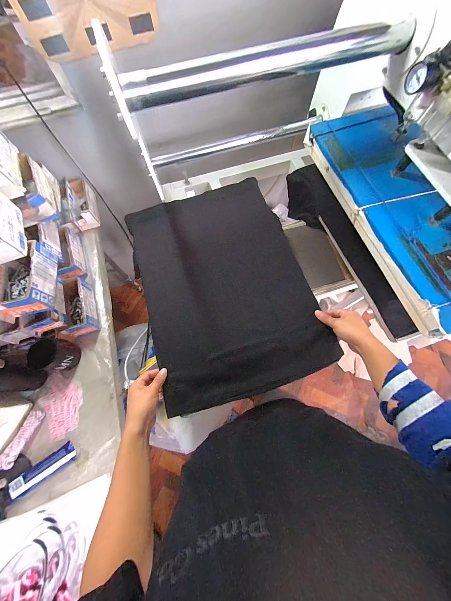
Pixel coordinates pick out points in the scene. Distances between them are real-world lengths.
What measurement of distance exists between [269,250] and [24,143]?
90.9cm

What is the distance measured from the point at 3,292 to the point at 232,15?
110.1cm

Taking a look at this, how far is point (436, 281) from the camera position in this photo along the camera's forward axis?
17.95 inches

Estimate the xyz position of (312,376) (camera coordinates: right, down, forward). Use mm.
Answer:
(545, 480, 1392)

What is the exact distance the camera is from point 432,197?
49.0 cm

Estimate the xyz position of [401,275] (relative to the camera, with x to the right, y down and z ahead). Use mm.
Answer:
(380, -55, 480)

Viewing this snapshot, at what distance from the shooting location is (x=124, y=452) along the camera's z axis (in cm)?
39.6

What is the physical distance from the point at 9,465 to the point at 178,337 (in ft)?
1.792

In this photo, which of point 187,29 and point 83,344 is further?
point 187,29

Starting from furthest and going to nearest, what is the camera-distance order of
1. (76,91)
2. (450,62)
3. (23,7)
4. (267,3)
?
1. (267,3)
2. (76,91)
3. (23,7)
4. (450,62)

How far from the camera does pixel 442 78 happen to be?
0.381m

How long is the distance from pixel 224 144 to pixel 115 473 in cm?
90.6

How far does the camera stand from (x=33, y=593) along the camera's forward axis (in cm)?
50.7

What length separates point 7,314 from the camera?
51.6cm

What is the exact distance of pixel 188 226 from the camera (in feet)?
2.165

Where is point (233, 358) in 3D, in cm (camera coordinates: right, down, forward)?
(2.1, 15.1, 57.3)

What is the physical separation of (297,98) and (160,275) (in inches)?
30.25

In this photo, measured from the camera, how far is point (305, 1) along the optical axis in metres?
0.678

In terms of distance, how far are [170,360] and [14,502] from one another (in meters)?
0.544

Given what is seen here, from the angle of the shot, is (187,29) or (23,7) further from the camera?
(187,29)

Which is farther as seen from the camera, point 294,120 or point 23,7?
point 294,120

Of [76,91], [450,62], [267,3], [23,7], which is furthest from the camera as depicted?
[267,3]

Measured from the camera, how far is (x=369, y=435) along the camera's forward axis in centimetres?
121.7
